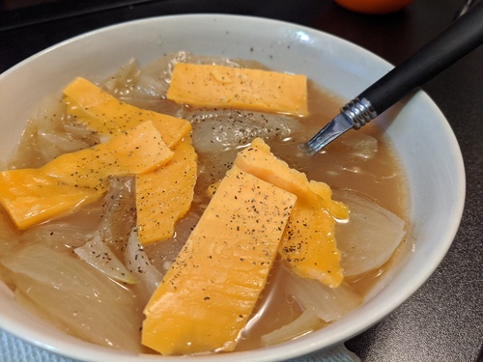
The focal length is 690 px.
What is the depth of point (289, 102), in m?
0.29
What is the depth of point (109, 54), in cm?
29.6
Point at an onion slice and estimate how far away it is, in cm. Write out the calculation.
Pixel: (366, 234)
Opposite edges: (365, 197), (368, 270)
Size in the image = √((368 − 365)² + (270 − 197)²) = 73 px
Actual size ≈ 2.5 cm
Distance = focal length × actual size / size in the image = 690 × 2.5 / 73 = 23.6 cm
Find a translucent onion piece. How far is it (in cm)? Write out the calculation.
Pixel: (236, 128)
Opposite edges: (193, 129), (299, 125)
Size in the image = √((299 − 193)² + (129 − 125)²) = 106 px
Actual size ≈ 4.2 cm
Distance = focal length × actual size / size in the image = 690 × 4.2 / 106 = 27.3 cm
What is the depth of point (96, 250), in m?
0.23
